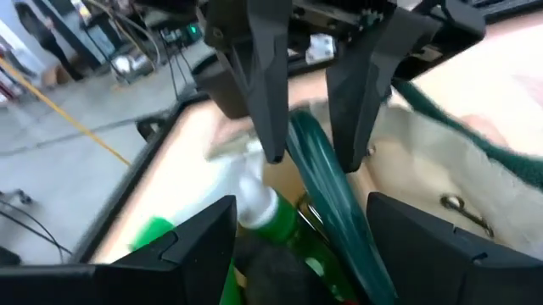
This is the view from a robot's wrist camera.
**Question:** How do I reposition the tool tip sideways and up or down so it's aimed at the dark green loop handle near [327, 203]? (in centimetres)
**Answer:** Right: 1.3 cm; down: 0.5 cm.

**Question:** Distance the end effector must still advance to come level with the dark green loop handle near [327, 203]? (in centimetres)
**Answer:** 0.9 cm.

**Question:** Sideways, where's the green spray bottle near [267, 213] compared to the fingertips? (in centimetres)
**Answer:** Left: 1.3 cm.

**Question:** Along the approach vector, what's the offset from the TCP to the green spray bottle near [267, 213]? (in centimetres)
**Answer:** 2.7 cm.

